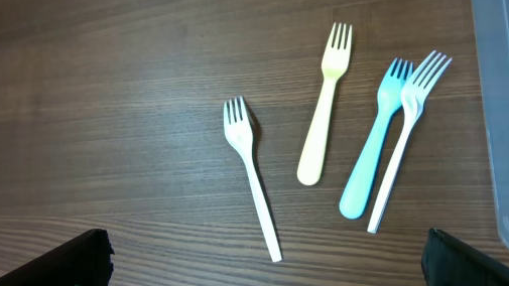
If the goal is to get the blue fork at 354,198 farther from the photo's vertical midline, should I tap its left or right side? Left.
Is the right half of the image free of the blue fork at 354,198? No.
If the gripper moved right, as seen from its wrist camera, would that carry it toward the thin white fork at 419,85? Yes.
